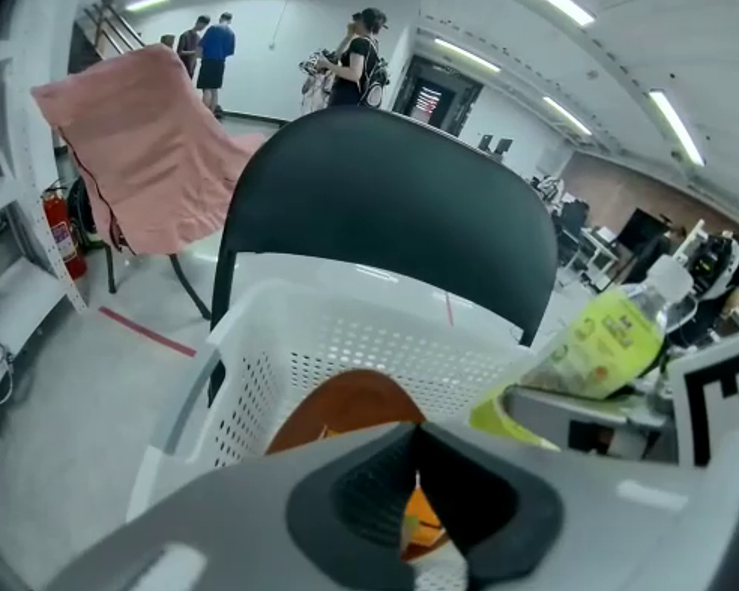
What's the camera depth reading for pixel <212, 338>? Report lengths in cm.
16.0
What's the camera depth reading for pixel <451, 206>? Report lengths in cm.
24.7
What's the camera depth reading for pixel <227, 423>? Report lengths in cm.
17.3
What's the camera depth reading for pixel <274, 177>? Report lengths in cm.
22.7
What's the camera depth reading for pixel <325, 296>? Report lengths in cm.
22.8
